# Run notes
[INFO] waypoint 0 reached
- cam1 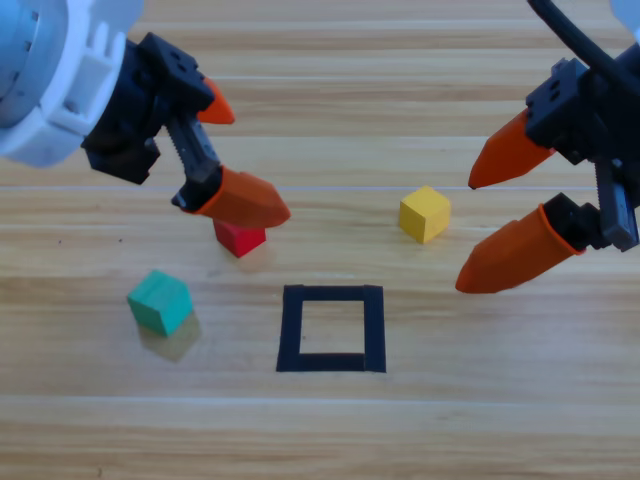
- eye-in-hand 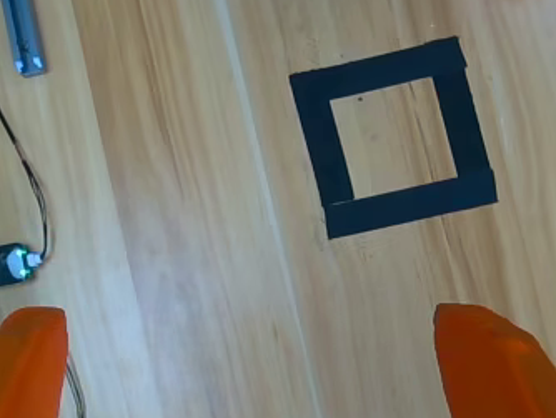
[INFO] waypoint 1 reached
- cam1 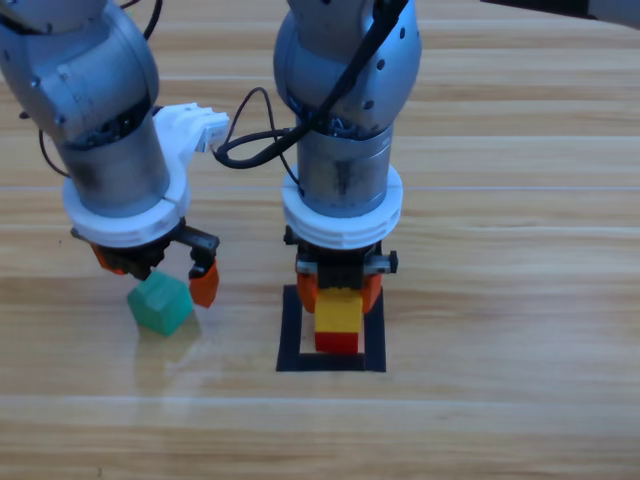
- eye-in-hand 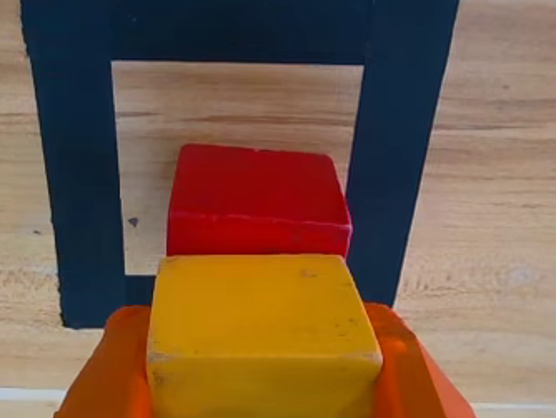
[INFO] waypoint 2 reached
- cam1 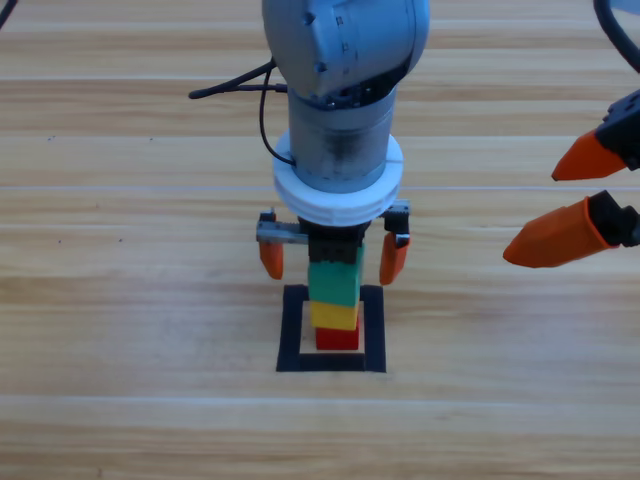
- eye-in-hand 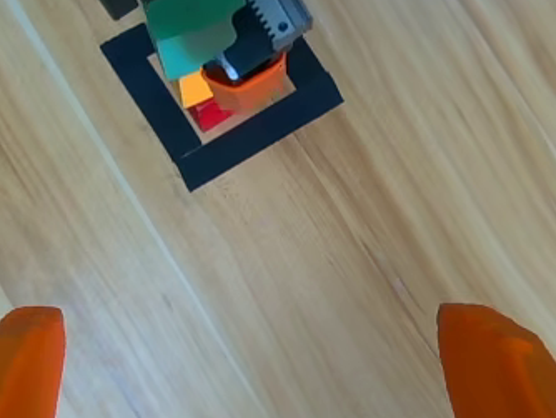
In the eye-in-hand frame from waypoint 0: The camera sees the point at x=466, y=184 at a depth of 40 cm.
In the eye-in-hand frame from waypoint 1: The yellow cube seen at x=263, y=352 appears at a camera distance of 11 cm.
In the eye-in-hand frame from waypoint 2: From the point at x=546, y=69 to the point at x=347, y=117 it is 12 cm.
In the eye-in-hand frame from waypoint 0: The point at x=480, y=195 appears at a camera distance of 40 cm.
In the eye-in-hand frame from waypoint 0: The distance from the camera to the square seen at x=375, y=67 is 41 cm.
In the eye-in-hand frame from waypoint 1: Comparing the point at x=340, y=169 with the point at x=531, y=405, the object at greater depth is the point at x=531, y=405.
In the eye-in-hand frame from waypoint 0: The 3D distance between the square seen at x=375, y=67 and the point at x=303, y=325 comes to 16 cm.
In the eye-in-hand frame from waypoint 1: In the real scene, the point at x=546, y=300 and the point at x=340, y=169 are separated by 8 cm, point to point.
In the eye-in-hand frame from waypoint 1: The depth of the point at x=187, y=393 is 12 cm.
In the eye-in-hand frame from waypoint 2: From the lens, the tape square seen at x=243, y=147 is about 38 cm away.
